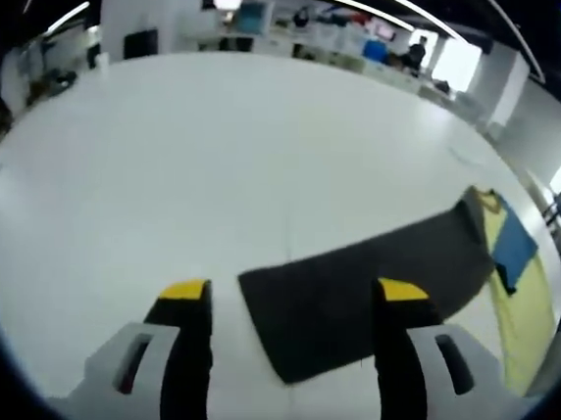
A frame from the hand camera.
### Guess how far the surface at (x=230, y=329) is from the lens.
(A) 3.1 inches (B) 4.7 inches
B

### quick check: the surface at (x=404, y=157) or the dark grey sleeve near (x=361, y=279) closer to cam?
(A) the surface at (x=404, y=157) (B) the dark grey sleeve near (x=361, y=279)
B

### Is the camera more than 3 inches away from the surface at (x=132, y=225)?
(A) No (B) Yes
B

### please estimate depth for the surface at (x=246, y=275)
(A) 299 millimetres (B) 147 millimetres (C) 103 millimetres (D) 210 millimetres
B

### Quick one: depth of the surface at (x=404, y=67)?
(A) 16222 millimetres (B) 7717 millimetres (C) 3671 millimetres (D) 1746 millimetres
D

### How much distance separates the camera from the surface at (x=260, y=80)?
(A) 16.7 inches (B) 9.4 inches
A

